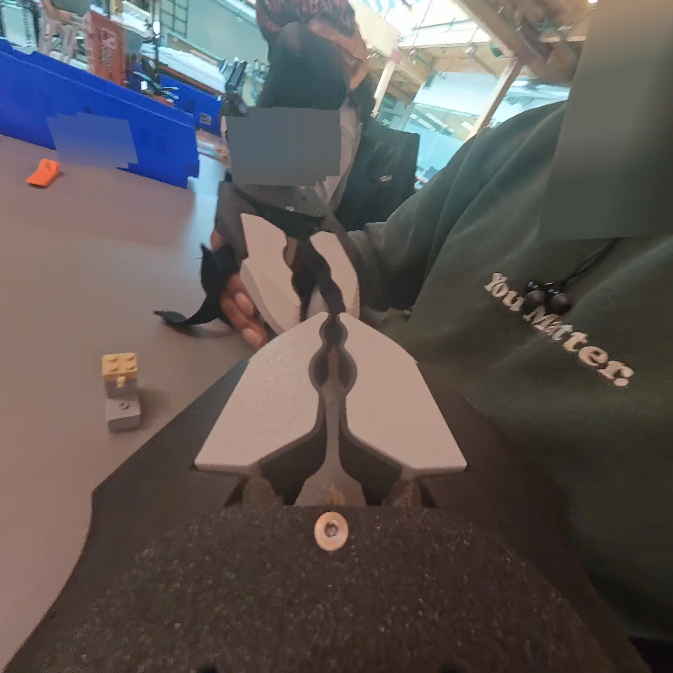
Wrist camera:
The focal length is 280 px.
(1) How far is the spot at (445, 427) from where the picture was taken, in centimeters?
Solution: 7.3 centimeters
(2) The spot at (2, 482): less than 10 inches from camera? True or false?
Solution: True
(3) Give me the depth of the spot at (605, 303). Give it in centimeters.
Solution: 18.9 centimeters
